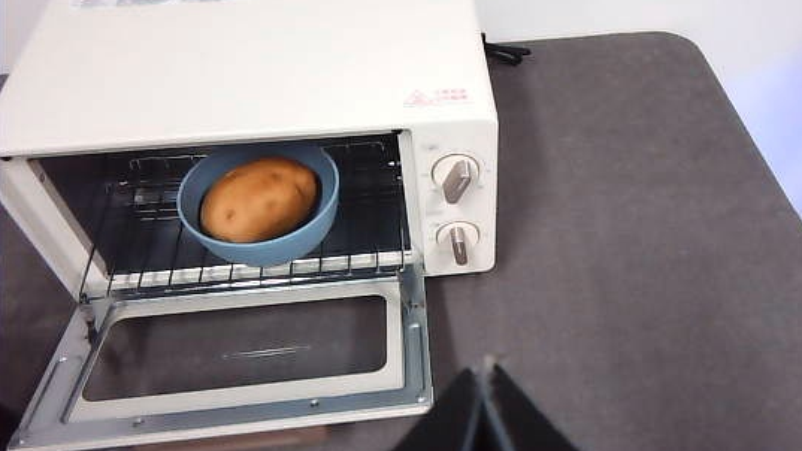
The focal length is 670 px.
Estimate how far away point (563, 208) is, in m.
0.705
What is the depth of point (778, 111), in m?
1.100
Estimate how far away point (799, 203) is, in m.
1.339
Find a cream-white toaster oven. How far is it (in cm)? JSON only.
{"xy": [268, 63], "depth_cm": 51.5}
